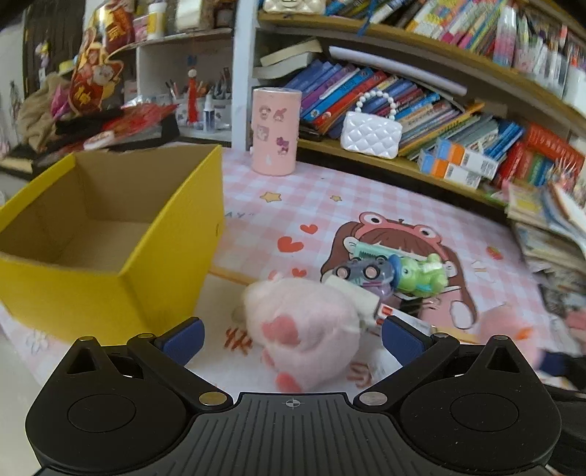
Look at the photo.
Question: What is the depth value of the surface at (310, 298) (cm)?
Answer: 17.9

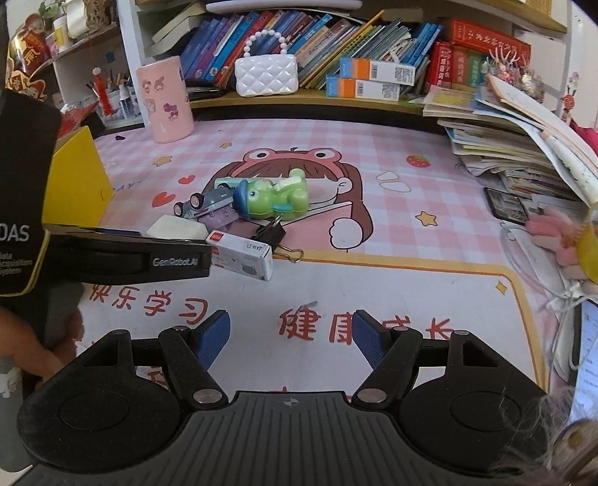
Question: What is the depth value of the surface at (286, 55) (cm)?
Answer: 44.1

